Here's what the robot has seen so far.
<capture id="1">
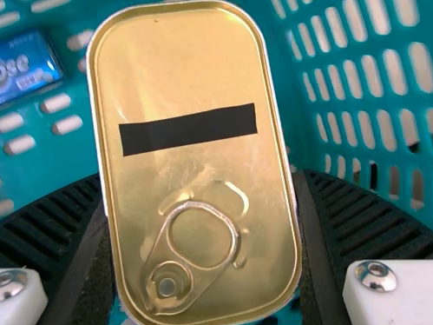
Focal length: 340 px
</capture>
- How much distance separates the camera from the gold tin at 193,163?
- 10.7 cm
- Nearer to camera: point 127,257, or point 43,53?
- point 127,257
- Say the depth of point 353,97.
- 21.6 cm
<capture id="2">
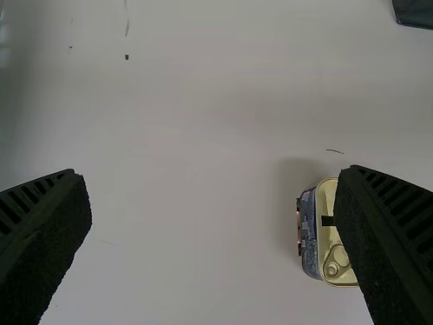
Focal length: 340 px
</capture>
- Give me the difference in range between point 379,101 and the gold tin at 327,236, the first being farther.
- 10.4 cm
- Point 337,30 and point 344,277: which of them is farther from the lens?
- point 337,30
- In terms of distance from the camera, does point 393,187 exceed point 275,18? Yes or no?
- no
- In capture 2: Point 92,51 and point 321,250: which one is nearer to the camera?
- point 321,250
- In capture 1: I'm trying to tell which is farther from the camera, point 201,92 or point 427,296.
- point 201,92
